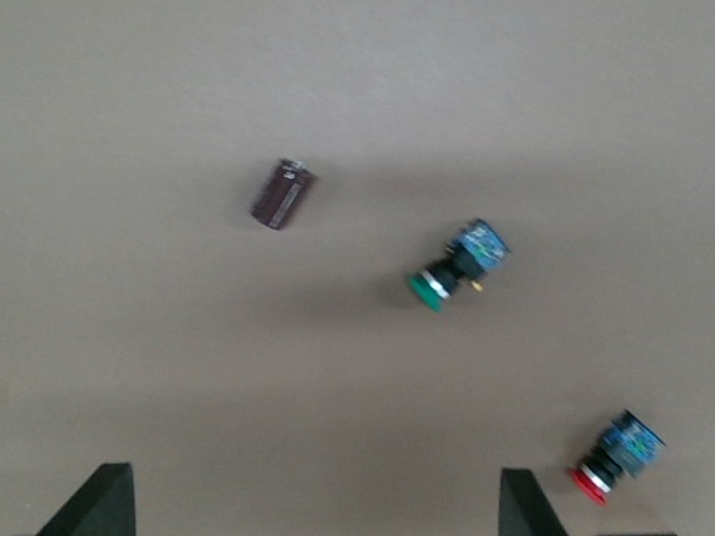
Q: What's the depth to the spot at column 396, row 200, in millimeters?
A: 507 millimeters
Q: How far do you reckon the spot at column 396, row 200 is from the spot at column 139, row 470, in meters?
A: 0.338 meters
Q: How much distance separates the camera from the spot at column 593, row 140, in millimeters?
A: 492 millimeters
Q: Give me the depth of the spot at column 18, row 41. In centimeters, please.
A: 48.4 centimeters
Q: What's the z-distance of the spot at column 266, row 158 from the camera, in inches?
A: 19.7 inches
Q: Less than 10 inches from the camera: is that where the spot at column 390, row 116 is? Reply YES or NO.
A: NO
